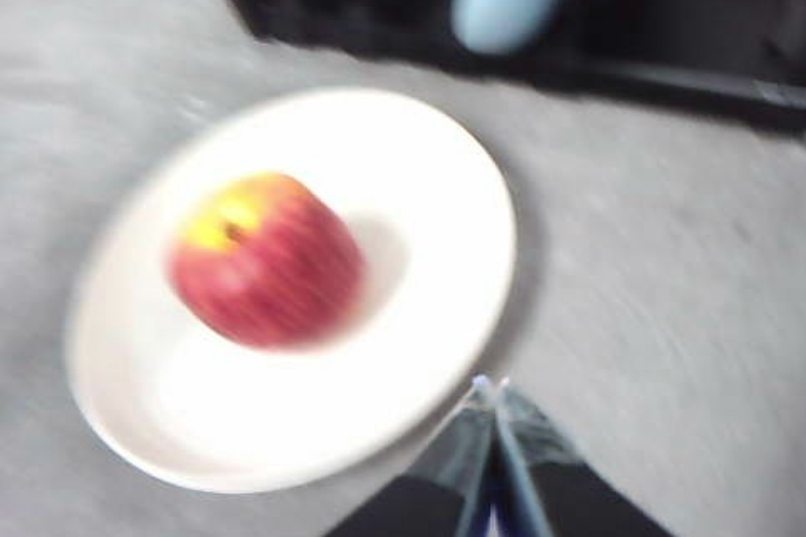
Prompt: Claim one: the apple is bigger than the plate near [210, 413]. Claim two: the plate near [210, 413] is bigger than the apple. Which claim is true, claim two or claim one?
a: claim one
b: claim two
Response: b: claim two

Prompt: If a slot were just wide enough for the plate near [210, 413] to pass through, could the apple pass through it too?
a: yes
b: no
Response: a: yes

